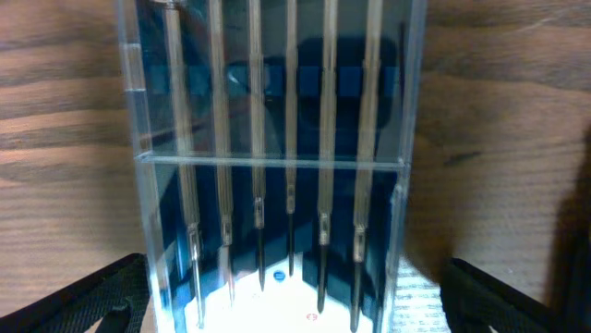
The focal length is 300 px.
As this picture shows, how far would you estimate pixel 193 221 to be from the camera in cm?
9.9

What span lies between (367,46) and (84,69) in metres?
0.090

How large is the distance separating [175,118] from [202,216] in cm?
3.2

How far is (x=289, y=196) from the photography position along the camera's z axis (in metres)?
0.094

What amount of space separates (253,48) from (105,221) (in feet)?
0.274

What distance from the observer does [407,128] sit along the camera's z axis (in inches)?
3.43

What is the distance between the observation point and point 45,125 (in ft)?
0.338

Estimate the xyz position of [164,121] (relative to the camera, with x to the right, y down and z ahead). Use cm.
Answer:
(-4.1, -1.4, 9.2)

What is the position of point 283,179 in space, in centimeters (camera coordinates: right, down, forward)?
(-0.5, 0.4, 9.3)

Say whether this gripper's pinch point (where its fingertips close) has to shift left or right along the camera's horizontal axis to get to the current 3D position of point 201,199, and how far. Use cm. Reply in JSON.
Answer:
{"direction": "left", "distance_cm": 3.0}

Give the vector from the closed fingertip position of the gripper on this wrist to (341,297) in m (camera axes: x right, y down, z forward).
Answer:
(0.016, 0.011, 0.007)

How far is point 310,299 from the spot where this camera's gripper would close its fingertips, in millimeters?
16

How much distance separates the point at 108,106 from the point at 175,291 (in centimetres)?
6.8

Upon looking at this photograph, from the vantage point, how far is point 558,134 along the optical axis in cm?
8.8

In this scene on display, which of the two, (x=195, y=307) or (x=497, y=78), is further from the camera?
(x=195, y=307)

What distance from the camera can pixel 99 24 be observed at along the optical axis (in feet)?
0.306

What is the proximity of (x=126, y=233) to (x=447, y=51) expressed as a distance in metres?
0.123

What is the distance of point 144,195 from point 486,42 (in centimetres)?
11.8

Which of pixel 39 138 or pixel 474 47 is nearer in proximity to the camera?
pixel 474 47

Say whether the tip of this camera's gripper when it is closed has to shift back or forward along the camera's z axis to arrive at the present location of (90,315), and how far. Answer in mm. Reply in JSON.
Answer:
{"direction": "back", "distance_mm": 27}

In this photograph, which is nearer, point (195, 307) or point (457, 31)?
point (457, 31)

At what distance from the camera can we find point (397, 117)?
0.086 meters

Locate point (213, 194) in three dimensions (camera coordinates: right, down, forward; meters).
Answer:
(-0.027, 0.009, 0.096)

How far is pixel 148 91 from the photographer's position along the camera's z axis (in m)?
0.090

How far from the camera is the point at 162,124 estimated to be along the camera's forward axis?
0.304 feet
